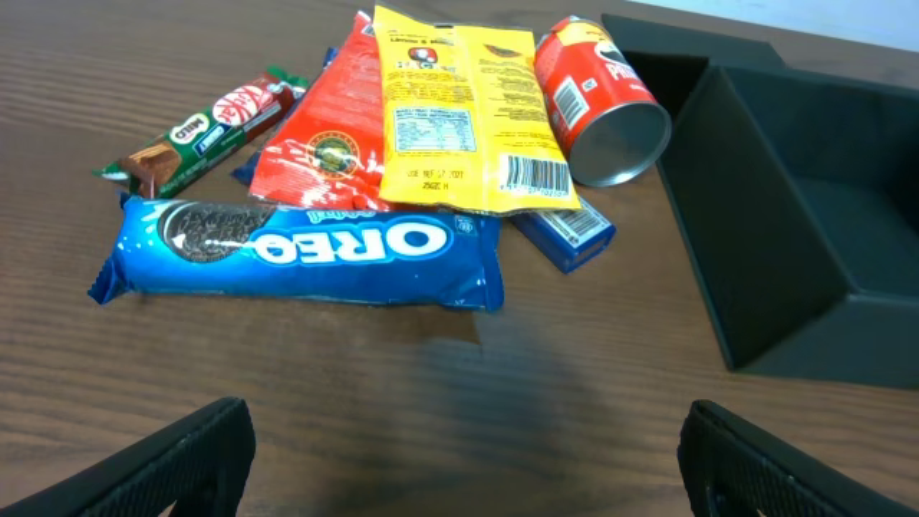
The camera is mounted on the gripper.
[request] Is the container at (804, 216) right of the gripper or left of it?
[reply] right
[request] The container: how far in front of the fingers, along the direction the hand points?
[reply] 12.8 centimetres
